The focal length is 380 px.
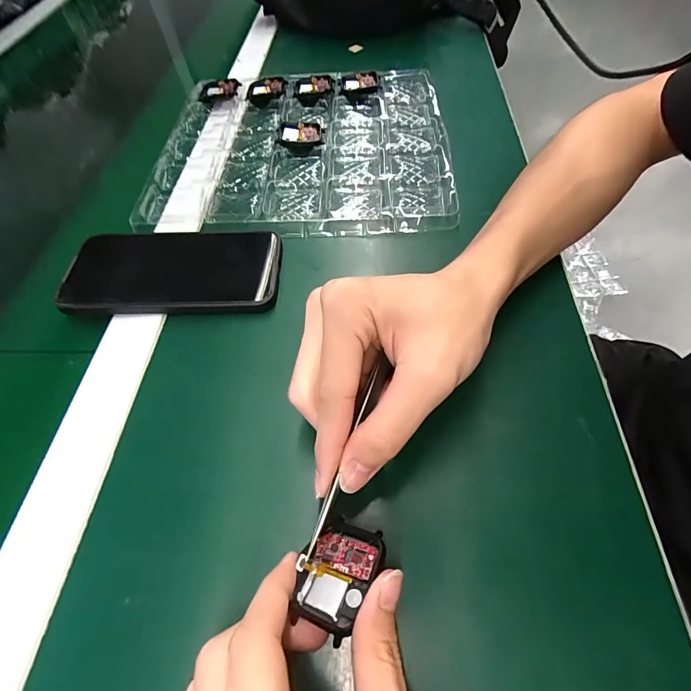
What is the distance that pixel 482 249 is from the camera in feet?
0.743

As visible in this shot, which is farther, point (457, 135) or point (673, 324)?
point (673, 324)

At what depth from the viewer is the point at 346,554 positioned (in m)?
0.184

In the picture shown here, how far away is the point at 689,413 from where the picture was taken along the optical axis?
0.343 metres

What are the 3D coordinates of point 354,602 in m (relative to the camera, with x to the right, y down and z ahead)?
(0.004, 0.111, 0.165)

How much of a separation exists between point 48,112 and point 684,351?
69.83 inches

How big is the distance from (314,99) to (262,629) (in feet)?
1.580

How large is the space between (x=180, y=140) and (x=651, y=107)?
0.428 metres

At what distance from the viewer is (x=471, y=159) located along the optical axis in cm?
62.1

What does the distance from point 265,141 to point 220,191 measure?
0.089 metres

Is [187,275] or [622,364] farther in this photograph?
[622,364]

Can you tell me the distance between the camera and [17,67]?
72.1 centimetres

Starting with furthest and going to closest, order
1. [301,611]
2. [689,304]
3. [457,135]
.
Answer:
[689,304], [457,135], [301,611]

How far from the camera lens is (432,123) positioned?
39.7 centimetres

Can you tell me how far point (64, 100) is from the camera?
32.27 inches

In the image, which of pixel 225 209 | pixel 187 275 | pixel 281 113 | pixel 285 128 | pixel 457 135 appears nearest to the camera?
pixel 187 275

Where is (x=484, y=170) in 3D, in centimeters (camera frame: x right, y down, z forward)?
(23.6, -29.7, 64.8)

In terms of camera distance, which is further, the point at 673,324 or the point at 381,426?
the point at 673,324

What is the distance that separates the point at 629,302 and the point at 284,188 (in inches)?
50.34

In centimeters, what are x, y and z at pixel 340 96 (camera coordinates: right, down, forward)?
(-0.6, -28.2, 43.3)

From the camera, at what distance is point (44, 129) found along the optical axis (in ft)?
2.543

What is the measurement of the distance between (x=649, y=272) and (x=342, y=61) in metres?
1.167

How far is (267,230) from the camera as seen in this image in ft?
1.043
